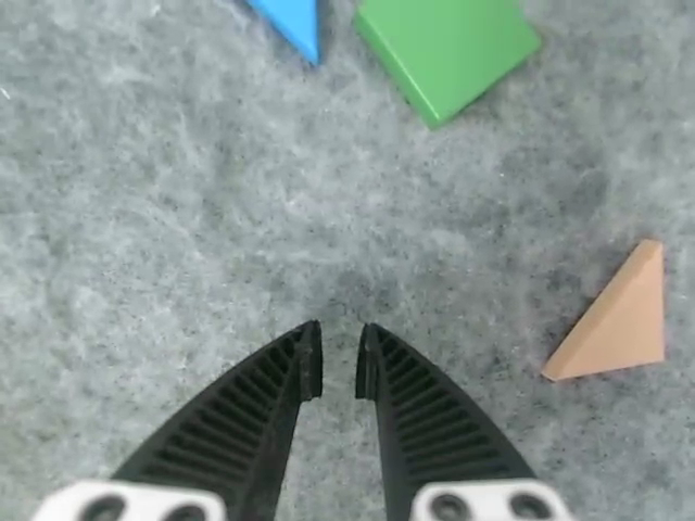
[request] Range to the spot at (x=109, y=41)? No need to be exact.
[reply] Roughly 12 cm from the viewpoint.
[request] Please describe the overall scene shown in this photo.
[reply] The photo shows a mottled grey surface with several coloured, geometric pieces resting on it. Part of a blue piece and a green block are at the top, and a tan triangular piece lies on the right. Two dark, ridged gripper fingers extend into view from the bottom.
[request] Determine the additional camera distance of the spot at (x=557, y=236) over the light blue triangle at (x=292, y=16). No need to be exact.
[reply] It's 2 cm farther away.
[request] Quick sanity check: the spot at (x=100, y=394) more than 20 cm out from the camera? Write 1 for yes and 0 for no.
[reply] 0
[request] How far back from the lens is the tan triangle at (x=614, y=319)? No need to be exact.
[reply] It's roughly 14 cm from the lens.
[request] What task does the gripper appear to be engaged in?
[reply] Possibly preparing to pick up a block.
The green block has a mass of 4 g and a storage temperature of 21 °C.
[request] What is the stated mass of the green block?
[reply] 4 g
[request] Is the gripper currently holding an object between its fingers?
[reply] No, it is empty.
